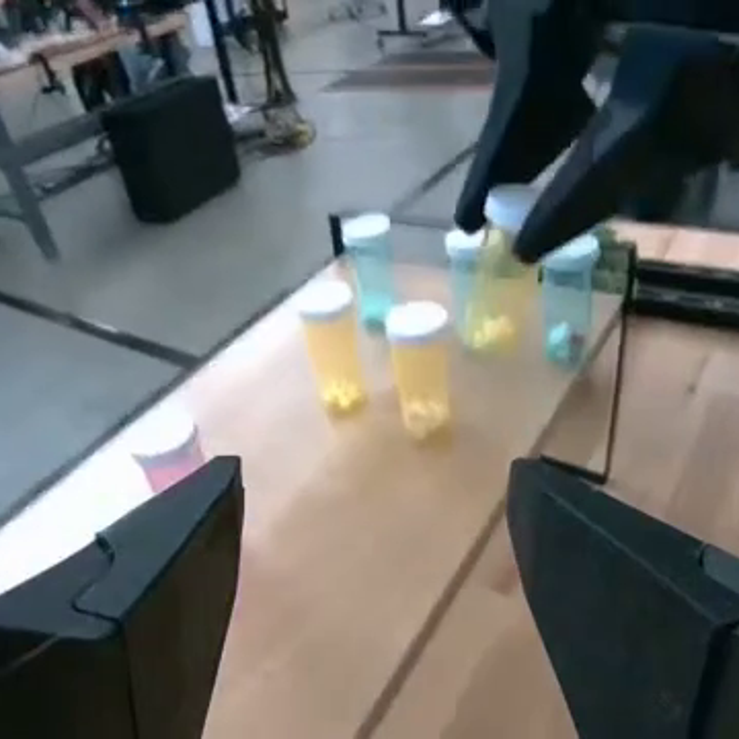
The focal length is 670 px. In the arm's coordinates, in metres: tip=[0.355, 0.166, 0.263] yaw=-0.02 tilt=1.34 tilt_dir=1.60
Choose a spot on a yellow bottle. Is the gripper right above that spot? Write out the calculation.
Yellow bottle: pixel (327, 306)
Going straight down, the gripper lands: below the image
Error right in the image ≈ -0.024 m
Error up in the image ≈ 0.192 m
Image right, in the arm's axes = (cos(yaw), sin(yaw)) = (cos(-0.02), sin(-0.02)) = (1.000, -0.020)
Image up, in the arm's axes = (-sin(yaw), cos(yaw)) = (0.020, 1.000)
Move = error right · image right + error up · image up = -0.024 · (1.000, -0.020) + 0.192 · (0.020, 1.000) = (-0.020, 0.192) m
New position = tip + move = (0.355, 0.166) + (-0.020, 0.192) = (0.335, 0.358) m
Length of the move = √((-0.020)² + 0.192²) = 0.193 m
Lined up (within 0.02 m)? 0.193 ≥ 0.02, so no
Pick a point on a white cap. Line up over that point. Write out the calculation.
White cap: pixel (417, 319)
Going straight down, the gripper lands: below the image
Error right in the image ≈ 0.015 m
Error up in the image ≈ 0.169 m
Image right, in the arm's axes = (cos(yaw), sin(yaw)) = (cos(-0.02), sin(-0.02)) = (1.000, -0.020)
Image up, in the arm's axes = (-sin(yaw), cos(yaw)) = (0.020, 1.000)
Move = error right · image right + error up · image up = 0.015 · (1.000, -0.020) + 0.169 · (0.020, 1.000) = (0.018, 0.169) m
New position = tip + move = (0.355, 0.166) + (0.018, 0.169) = (0.373, 0.335) m
Length of the move = √(0.018² + 0.169²) = 0.170 m
Lined up already (within 0.02 m)? 0.170 ≥ 0.02, so no
